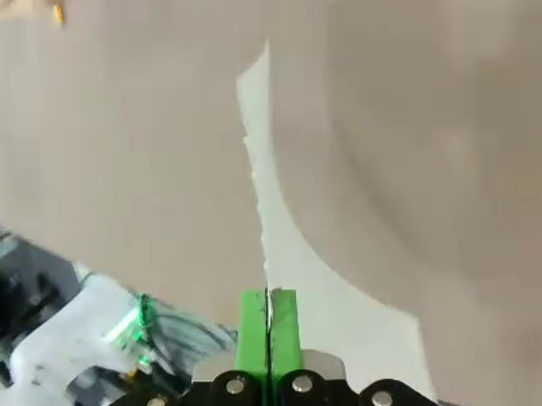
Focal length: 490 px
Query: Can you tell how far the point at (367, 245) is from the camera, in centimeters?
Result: 34.9 cm
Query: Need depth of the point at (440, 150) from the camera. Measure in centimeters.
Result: 28.3 cm
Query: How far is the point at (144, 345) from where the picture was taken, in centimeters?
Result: 86.3 cm
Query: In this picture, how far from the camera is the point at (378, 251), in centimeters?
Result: 34.6 cm
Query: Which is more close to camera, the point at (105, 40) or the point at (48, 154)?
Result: the point at (105, 40)
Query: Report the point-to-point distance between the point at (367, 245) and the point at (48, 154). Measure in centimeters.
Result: 39.8 cm
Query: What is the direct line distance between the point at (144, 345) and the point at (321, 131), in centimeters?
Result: 67.7 cm
